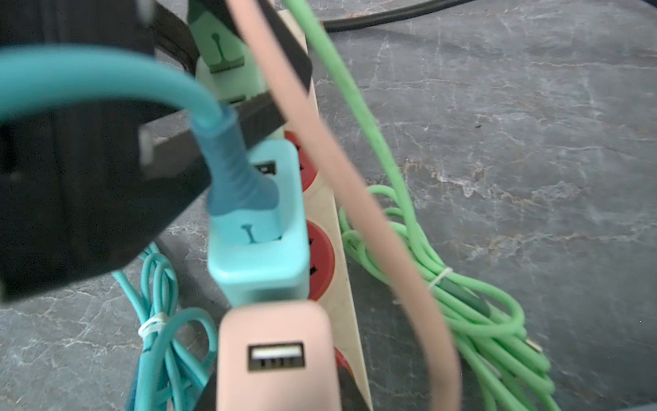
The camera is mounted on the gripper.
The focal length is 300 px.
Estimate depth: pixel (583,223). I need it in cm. 16.3 cm
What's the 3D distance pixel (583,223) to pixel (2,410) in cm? 28.9 cm
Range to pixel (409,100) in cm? 19.8 cm
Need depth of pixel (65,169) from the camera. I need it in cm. 3.7 cm
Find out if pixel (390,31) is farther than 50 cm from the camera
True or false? false
